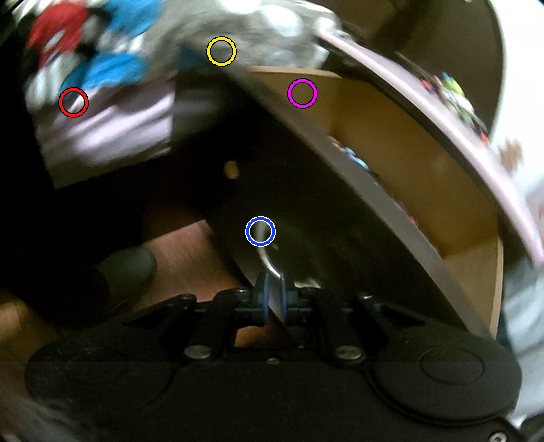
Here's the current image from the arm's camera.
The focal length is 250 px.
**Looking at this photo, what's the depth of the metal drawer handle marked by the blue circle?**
204 millimetres

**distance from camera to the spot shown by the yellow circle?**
307 millimetres

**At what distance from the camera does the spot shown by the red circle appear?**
217 millimetres

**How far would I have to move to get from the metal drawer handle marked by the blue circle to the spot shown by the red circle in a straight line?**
292 millimetres

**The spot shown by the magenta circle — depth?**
329 millimetres

